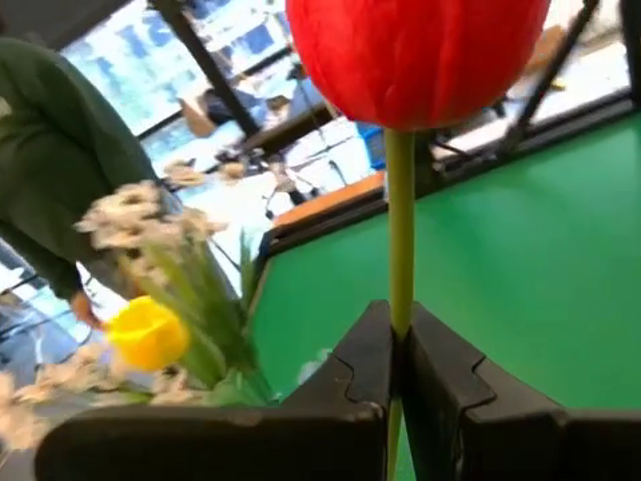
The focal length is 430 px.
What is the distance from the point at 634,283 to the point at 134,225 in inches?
19.23

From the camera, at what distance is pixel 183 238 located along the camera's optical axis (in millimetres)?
339

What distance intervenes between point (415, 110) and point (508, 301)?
50.8cm

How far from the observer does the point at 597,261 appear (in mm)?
487

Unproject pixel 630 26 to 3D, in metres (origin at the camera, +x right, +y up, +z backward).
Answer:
(0.433, 0.300, -0.564)

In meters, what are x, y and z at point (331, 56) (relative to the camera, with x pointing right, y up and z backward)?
(0.002, 0.027, -0.065)

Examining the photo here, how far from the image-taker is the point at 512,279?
0.535 m

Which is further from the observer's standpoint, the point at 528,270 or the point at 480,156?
the point at 480,156

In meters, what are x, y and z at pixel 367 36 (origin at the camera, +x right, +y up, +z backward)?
(0.007, 0.028, -0.060)

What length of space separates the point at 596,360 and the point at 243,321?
34.2cm

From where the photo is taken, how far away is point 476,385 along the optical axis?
62mm

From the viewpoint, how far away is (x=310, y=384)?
66 millimetres

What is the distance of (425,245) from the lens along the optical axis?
687mm

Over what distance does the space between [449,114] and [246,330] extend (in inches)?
13.70

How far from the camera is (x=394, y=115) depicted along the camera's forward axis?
67 mm

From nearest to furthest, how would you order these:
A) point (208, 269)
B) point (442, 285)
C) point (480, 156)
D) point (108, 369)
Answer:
point (108, 369), point (208, 269), point (442, 285), point (480, 156)

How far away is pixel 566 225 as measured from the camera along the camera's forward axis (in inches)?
21.90

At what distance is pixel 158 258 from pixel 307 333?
0.387 m

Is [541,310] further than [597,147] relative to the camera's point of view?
No

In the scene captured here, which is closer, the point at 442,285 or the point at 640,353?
the point at 640,353

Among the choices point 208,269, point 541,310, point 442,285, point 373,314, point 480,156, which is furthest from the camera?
point 480,156

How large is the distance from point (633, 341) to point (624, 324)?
0.023 meters

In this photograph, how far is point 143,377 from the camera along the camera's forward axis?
0.299m
